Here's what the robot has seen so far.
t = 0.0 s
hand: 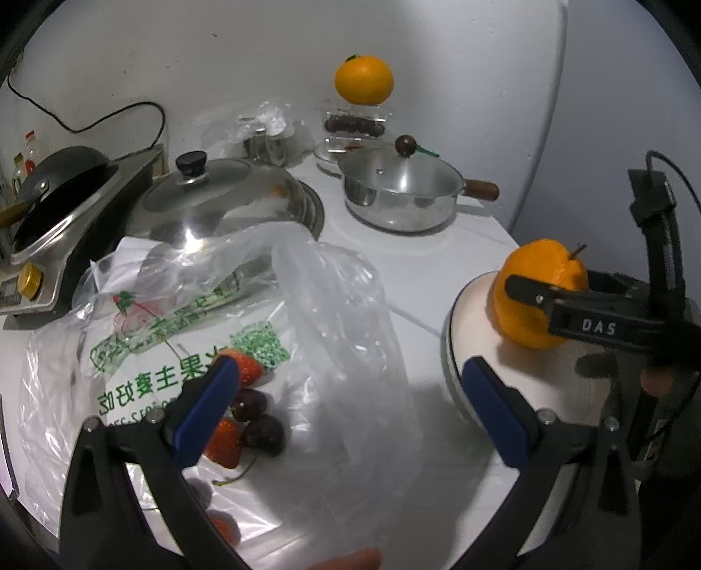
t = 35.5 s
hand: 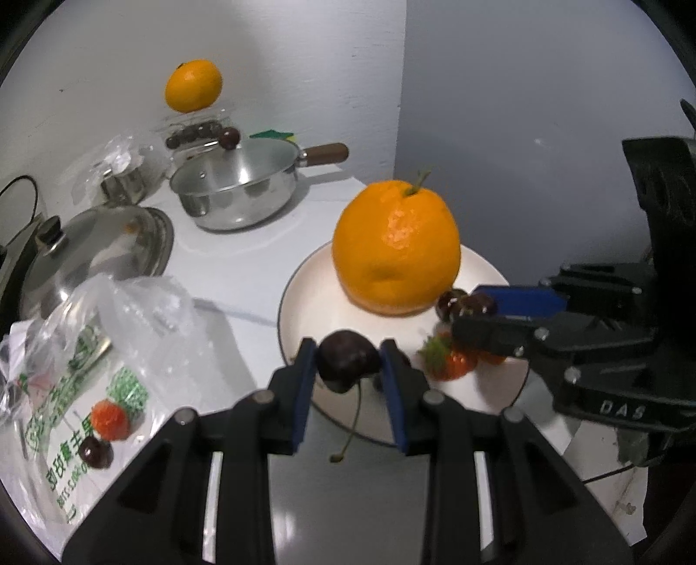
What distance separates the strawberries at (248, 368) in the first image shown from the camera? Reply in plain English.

About 167 millimeters.

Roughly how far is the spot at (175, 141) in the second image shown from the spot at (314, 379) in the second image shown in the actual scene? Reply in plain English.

Around 441 millimeters, point to point.

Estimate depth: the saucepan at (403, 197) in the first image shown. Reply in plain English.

Approximately 278 millimeters.

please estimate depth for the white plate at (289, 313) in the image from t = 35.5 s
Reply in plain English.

Around 180 millimeters.

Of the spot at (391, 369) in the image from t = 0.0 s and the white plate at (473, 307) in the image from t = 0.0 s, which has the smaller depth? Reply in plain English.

The spot at (391, 369) in the image from t = 0.0 s.

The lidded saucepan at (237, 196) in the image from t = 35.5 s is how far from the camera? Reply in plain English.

It's 247 millimeters away.

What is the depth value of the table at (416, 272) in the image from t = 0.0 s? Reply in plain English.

I'd estimate 283 millimeters.

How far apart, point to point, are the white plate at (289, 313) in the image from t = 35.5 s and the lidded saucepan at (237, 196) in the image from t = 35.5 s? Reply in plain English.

About 147 millimeters, straight-line.

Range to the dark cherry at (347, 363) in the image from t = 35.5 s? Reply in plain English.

105 millimeters from the camera.

